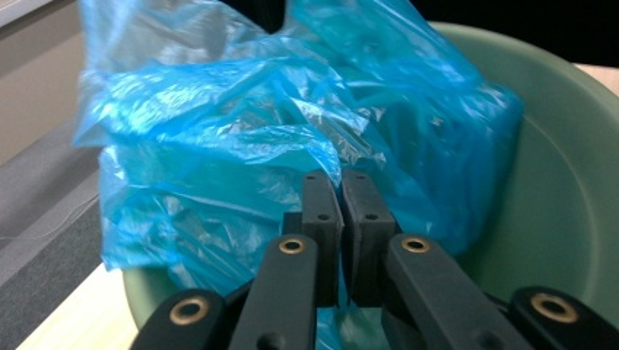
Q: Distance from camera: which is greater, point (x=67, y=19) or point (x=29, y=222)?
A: point (x=29, y=222)
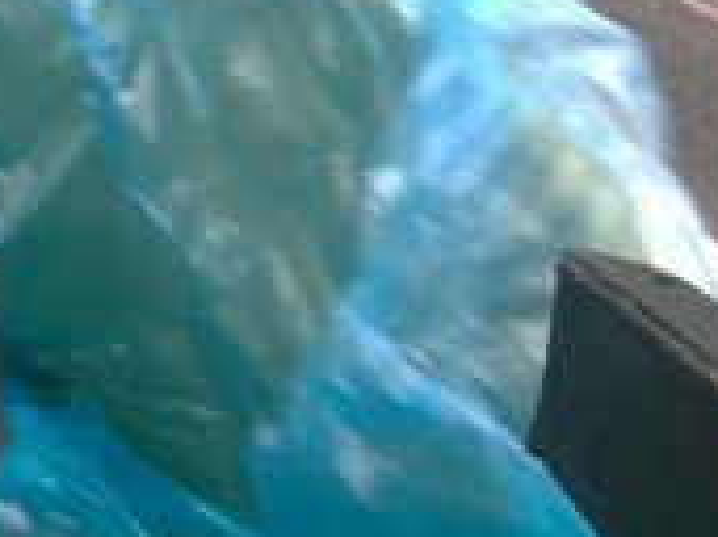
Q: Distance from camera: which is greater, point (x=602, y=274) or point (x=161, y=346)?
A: point (x=161, y=346)
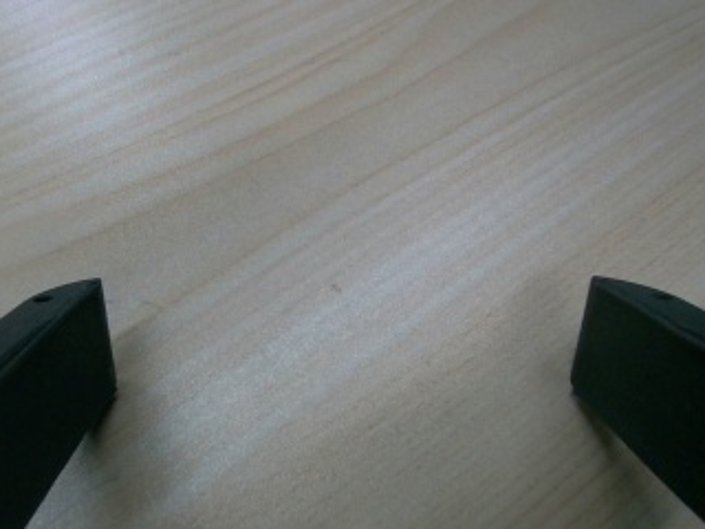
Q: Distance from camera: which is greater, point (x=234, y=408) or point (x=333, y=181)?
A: point (x=333, y=181)
